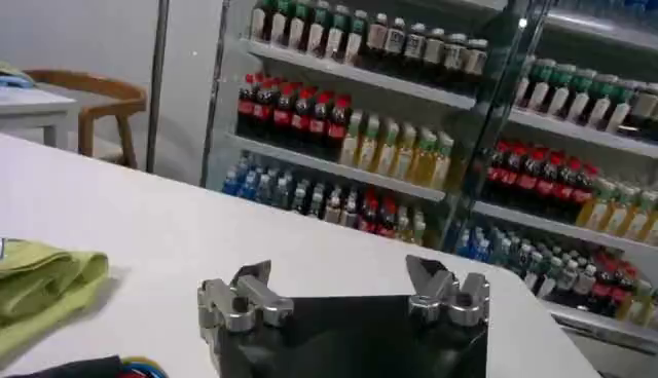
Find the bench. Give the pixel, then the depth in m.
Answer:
(154, 215), 0.499 m

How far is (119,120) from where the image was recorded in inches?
56.23

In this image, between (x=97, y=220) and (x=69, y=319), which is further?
(x=97, y=220)

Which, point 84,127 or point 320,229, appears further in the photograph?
point 84,127

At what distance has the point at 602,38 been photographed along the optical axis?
1160 mm

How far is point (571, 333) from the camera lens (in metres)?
1.342

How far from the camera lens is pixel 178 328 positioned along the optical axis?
317 mm

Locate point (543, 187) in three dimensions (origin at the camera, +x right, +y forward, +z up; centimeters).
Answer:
(80.6, 129.4, 3.1)

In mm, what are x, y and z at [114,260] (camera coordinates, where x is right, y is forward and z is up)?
(-248, 384, -74)

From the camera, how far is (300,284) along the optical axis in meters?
0.431

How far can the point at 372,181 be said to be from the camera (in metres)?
1.310

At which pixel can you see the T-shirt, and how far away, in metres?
[47, 282], 0.316 metres

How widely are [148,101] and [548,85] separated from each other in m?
1.984

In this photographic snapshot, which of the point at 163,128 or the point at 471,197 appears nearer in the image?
the point at 471,197

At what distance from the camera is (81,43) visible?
1897 mm

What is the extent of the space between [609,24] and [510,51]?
41.1 centimetres

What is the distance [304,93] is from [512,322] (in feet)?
3.545

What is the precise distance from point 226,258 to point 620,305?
1654 mm

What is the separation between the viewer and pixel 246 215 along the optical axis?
571 millimetres
